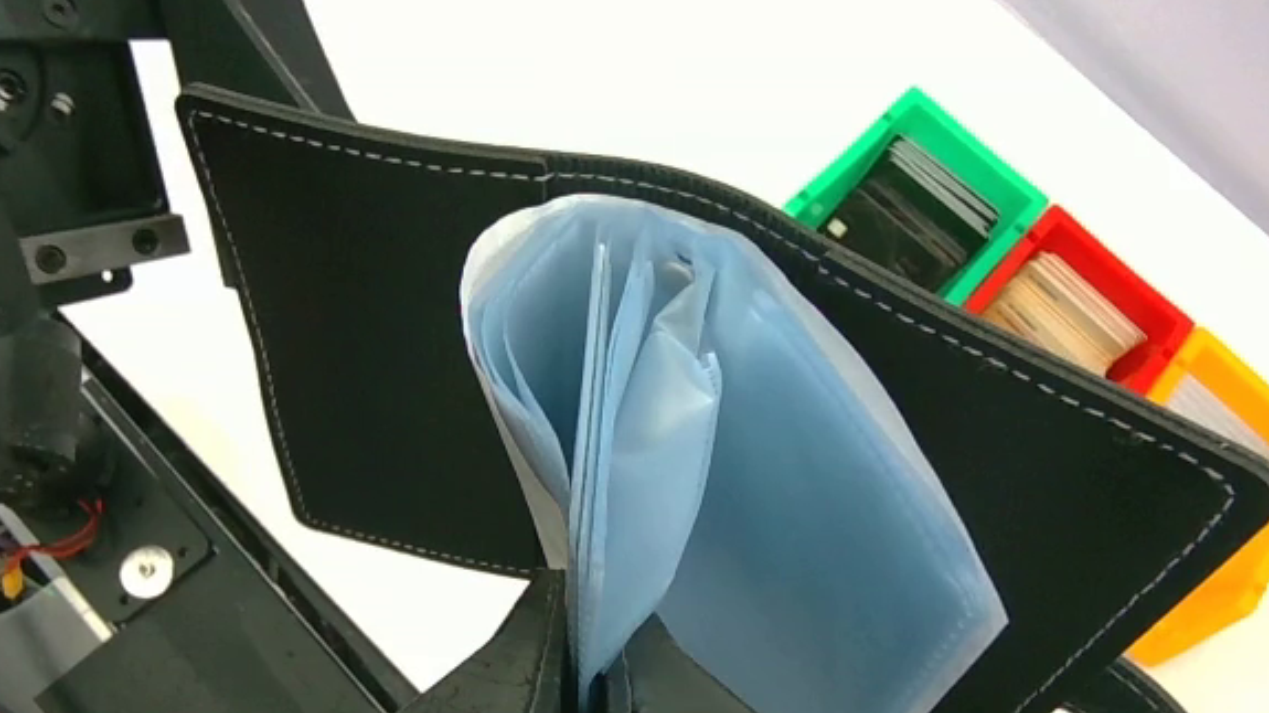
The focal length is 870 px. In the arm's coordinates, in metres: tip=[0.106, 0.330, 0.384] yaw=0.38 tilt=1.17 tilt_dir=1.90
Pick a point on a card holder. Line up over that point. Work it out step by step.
Card holder: at (343, 270)
Where the gripper would land: (583, 587)
Error right in the image ~ -0.044 m
Error up in the image ~ 0.056 m
Image right, in the arm's axes = (cos(yaw), sin(yaw)) = (cos(0.38), sin(0.38)) = (0.929, 0.371)
Image up, in the arm's axes = (-sin(yaw), cos(yaw)) = (-0.371, 0.929)
Move = error right * image right + error up * image up = -0.044 * (0.929, 0.371) + 0.056 * (-0.371, 0.929) = (-0.062, 0.036) m
Goal = tip + move = (0.106, 0.330) + (-0.062, 0.036) = (0.044, 0.366) m
Length of the move = sqrt((-0.062)**2 + 0.036**2) = 0.072 m
Lined up to begin with (within 0.02 m)? 0.072 >= 0.02, so no
